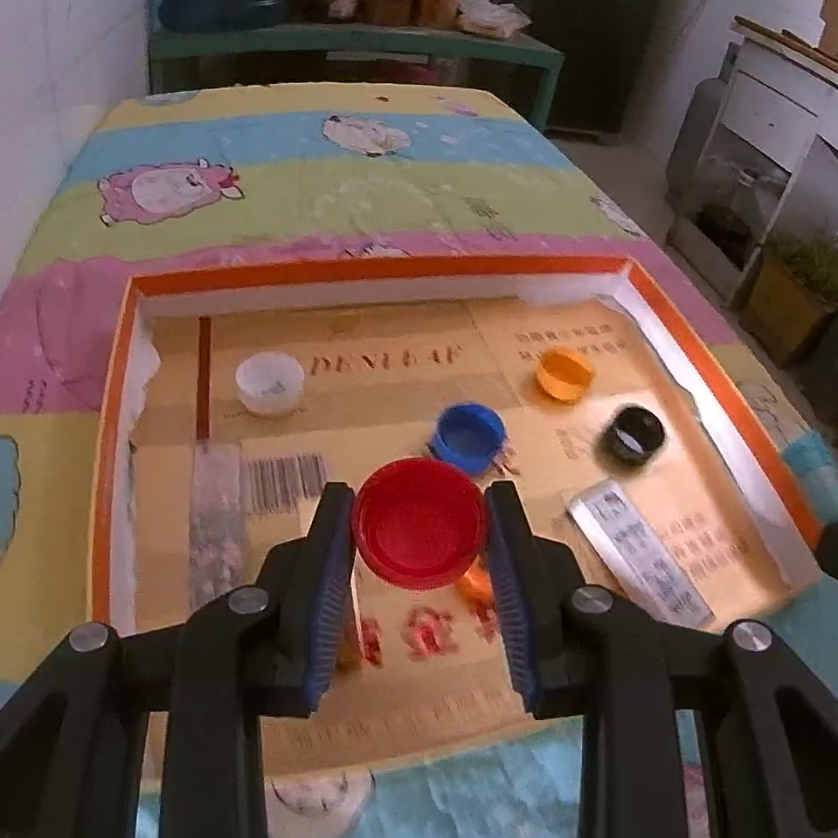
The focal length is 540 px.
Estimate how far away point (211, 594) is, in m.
0.154
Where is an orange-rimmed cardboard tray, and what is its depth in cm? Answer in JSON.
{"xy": [391, 342], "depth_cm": 28.0}
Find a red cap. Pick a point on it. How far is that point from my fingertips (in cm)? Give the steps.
Where the fingertips would meet: pixel (422, 499), depth ≈ 13.1 cm
Red cap: pixel (420, 515), depth ≈ 12.2 cm
Forward = object depth − fingertip depth = 12.2 − 13.1 = -0.9 cm
Right of the fingertips ≈ 0.0 cm
Down from the fingertips ≈ 0.2 cm
Total distance = √(forward² + right² + down²) = √((-0.9)² + 0.0² + 0.2²) = 0.9 cm
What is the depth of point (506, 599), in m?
0.091
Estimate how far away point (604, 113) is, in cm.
209.0
